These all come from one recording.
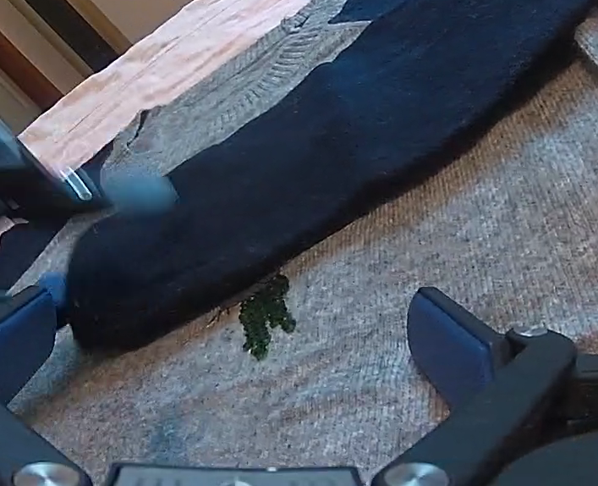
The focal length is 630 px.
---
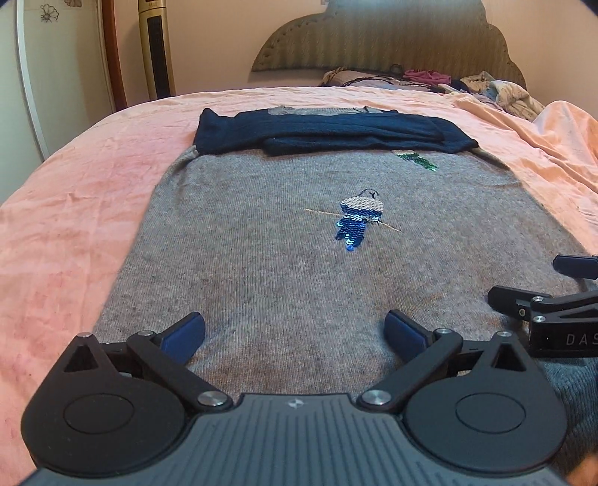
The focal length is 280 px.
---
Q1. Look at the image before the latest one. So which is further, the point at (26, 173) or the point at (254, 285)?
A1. The point at (254, 285)

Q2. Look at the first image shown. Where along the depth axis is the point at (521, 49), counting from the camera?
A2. About 16.9 cm

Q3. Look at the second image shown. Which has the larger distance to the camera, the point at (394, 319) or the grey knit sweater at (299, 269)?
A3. The grey knit sweater at (299, 269)

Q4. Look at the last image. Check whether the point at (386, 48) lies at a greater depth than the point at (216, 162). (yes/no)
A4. Yes

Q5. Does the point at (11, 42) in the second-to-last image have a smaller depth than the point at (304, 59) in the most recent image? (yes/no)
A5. No

